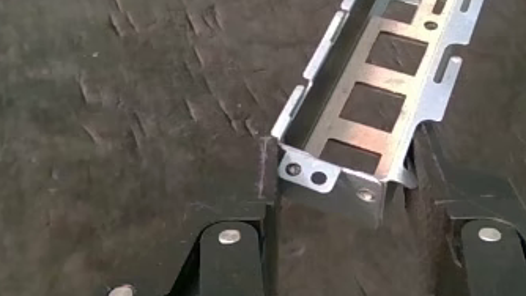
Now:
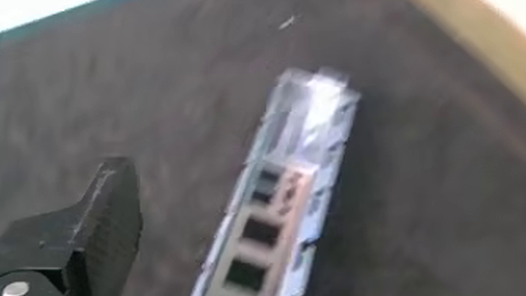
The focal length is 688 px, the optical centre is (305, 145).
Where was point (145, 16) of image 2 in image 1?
out of view
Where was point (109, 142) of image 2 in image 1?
out of view
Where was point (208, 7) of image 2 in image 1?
out of view
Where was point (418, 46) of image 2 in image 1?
out of view
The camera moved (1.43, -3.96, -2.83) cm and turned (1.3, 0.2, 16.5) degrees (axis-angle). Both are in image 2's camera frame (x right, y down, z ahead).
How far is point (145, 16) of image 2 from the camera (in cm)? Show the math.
In image 1: out of view, so can't triangulate
Depth ≈ 30.7 cm
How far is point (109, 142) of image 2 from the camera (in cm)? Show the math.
In image 1: out of view, so can't triangulate
Depth ≈ 26.7 cm
